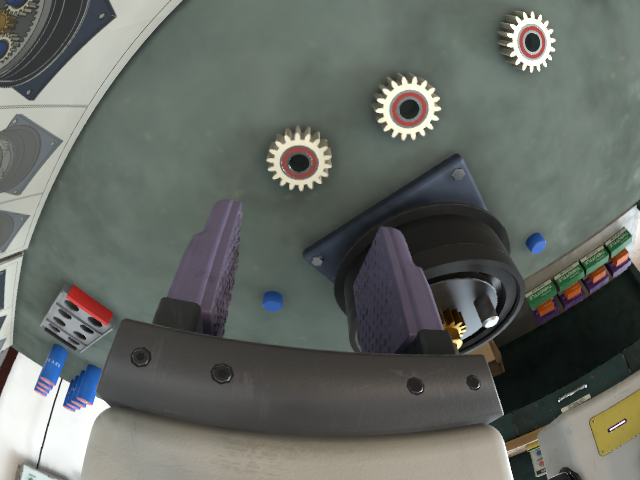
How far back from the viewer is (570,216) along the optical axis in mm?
230

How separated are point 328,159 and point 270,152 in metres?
0.037

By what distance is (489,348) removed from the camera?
1.306m

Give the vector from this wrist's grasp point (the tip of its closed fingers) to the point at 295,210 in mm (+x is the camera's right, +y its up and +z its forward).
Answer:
(-11, 25, 90)

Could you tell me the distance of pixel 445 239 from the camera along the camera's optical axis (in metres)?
0.172

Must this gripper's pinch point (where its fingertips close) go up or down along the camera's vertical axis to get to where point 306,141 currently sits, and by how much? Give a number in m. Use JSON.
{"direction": "up", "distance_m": 0.061}

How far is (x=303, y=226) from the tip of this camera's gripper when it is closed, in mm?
101

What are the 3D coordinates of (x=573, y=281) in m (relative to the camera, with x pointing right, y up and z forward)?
(1.270, -0.208, 1.178)

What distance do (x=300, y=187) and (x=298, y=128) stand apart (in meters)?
0.038

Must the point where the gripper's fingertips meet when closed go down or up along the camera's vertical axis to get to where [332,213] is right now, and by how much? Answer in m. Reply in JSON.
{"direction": "up", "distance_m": 0.023}

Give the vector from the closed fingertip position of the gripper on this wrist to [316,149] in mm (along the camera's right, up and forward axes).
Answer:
(5, 57, 47)

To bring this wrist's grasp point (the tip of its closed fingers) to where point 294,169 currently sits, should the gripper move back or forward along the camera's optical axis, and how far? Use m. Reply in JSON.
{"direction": "forward", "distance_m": 0.057}

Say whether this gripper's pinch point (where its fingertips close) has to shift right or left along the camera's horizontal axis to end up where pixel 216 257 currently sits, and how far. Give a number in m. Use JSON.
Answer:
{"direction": "left", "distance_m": 0.024}

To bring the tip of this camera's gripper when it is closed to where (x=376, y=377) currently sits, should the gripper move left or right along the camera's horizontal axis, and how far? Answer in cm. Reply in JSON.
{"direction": "right", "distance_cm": 2.0}

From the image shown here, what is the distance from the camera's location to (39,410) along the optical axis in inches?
34.41

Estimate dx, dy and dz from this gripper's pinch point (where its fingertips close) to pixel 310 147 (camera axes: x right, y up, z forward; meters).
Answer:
(0.001, 0.058, 0.046)

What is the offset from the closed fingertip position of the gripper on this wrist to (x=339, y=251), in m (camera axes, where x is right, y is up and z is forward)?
(0.022, -0.005, 0.104)

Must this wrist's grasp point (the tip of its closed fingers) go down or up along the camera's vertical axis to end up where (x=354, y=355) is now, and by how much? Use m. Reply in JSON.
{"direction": "down", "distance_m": 0.023}

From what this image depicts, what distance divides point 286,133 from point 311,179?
0.034 meters

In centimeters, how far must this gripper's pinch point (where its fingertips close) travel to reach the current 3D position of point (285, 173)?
7.3
